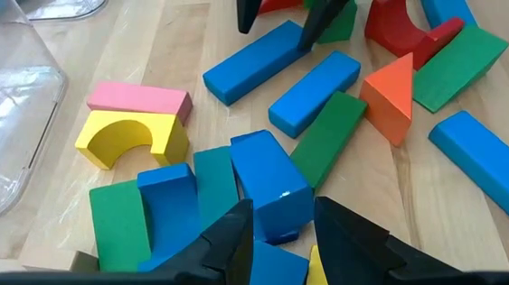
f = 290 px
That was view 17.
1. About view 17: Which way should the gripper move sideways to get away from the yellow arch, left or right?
Right.
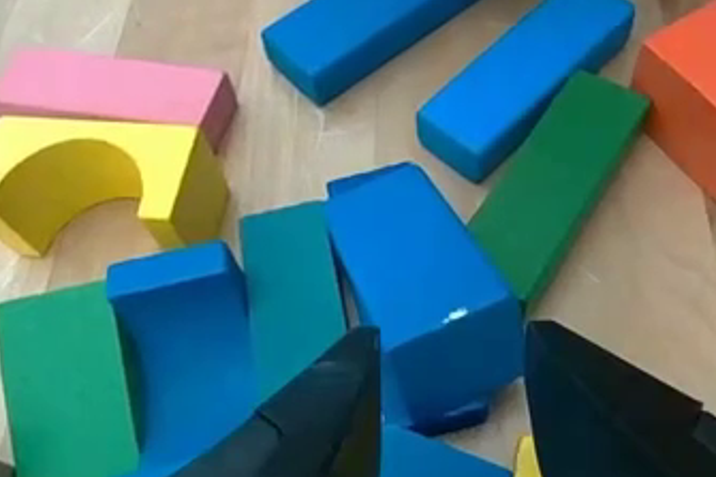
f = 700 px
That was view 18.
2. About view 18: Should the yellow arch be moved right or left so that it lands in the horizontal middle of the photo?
Right.
